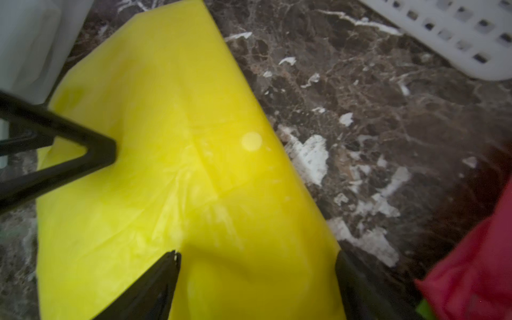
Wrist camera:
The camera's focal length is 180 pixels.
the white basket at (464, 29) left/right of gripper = right
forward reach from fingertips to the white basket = 5 cm
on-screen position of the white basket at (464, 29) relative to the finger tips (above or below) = above
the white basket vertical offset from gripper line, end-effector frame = 10 cm up
